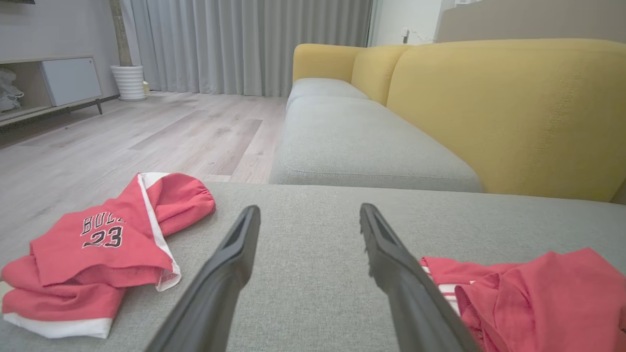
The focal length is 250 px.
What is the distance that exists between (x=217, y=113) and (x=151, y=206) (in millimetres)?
2454

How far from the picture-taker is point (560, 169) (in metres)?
0.586

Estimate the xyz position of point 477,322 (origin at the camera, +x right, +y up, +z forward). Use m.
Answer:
(0.132, -0.117, 0.193)

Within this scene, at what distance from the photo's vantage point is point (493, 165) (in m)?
0.697

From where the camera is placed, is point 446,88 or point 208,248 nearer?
point 208,248

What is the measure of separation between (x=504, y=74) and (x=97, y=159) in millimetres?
1900

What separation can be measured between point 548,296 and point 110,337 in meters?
0.375

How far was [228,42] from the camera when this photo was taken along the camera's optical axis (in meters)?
3.420

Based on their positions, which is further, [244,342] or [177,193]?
[177,193]

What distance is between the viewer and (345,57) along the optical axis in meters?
2.701

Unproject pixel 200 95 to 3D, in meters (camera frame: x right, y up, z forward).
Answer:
(-1.539, 1.105, 3.497)

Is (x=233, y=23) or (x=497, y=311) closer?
(x=497, y=311)

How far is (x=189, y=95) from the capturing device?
3.438 meters

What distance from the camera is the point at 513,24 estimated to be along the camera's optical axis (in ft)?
3.511

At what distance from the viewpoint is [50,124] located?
1.946 meters

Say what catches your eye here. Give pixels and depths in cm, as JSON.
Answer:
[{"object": "garment", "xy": [541, 299], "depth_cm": 20.0}, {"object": "jersey", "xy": [96, 252], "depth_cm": 23.3}]

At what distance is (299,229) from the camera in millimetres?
337
